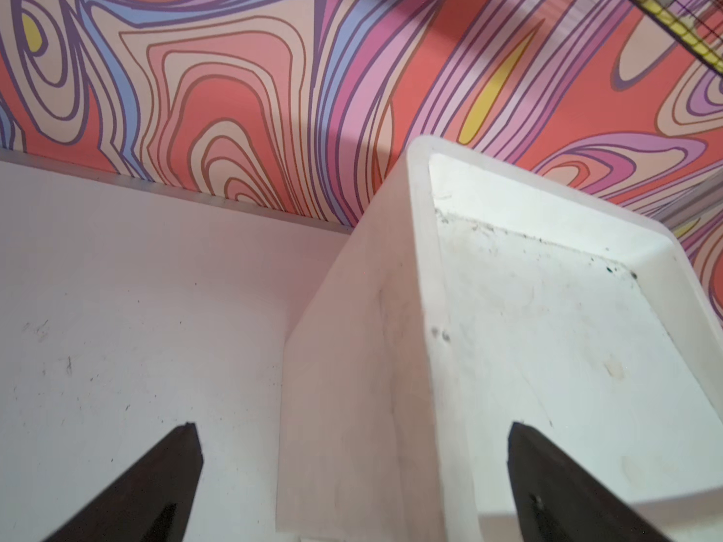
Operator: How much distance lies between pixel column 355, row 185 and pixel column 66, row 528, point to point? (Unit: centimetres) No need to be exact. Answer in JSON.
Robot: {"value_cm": 46}
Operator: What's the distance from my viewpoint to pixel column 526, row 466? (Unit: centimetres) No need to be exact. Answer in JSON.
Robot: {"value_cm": 9}
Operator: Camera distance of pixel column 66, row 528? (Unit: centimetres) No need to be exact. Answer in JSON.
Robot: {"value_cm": 6}
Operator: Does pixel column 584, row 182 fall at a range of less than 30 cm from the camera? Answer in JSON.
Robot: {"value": false}
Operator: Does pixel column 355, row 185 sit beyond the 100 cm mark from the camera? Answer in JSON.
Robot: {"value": false}
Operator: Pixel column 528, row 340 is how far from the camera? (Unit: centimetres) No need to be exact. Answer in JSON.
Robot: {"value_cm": 19}
